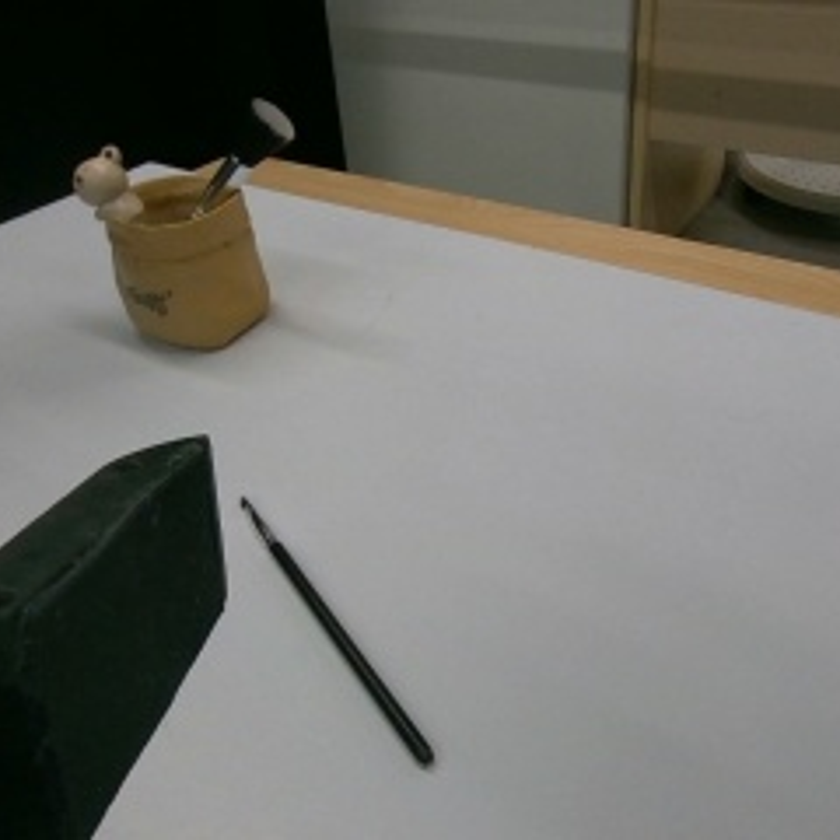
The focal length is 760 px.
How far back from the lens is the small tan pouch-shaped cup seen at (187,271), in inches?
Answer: about 15.8 in
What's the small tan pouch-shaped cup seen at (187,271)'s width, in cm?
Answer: about 7.7 cm
